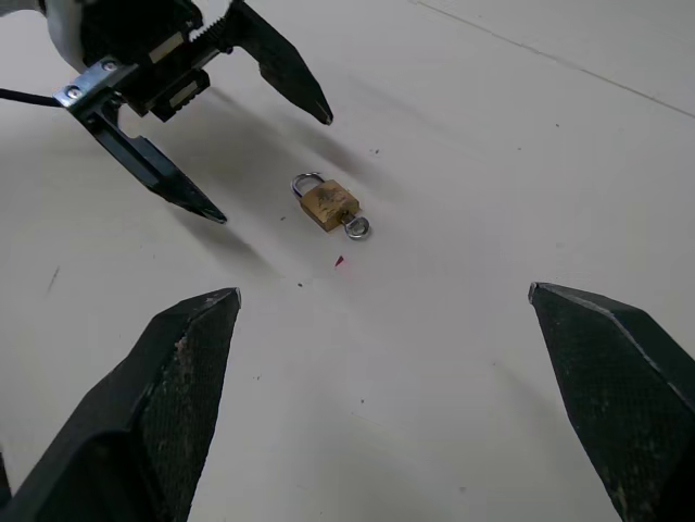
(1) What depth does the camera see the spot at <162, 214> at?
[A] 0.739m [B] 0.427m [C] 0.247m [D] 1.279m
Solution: C
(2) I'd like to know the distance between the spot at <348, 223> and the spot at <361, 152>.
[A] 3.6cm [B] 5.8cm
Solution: B
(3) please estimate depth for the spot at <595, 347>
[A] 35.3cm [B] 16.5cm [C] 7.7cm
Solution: C
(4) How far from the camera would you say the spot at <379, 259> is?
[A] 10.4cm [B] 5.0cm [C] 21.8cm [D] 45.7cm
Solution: C
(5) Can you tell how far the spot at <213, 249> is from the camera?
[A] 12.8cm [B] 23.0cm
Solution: B
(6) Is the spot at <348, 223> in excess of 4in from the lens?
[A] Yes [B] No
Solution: A
